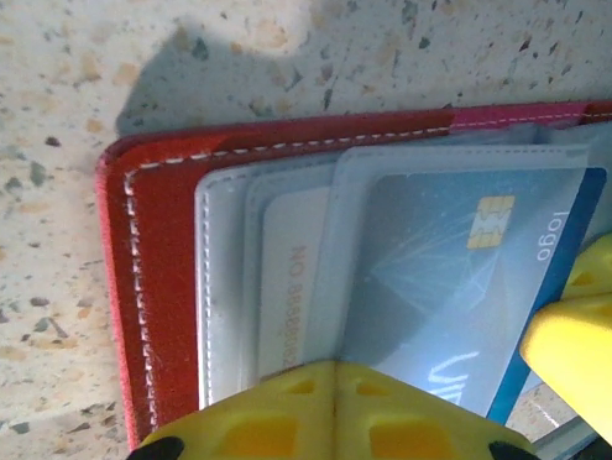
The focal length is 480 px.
Q1. farther from camera: point (506, 4) than point (479, 335)?
A1. nope

Q2. Depth reading at the blue card at (451, 276) in cm? Tell me briefly.
A2. Close to 9.6 cm.

Q3. camera to point (62, 229) distance pls
(Unit: cm) Tell me briefly.
A3. Estimated at 6.2 cm.

Q4. Depth to point (359, 285), please. (Unit: cm) Tell me briefly.
A4. Approximately 8.7 cm.

Q5. What's the range from the camera to point (606, 29) in cm? Tell me briefly.
A5. The camera is 9.8 cm from point (606, 29).

Q6. What depth does the camera see point (548, 83) at in cm? Tell me briefly.
A6. 9.7 cm from the camera.

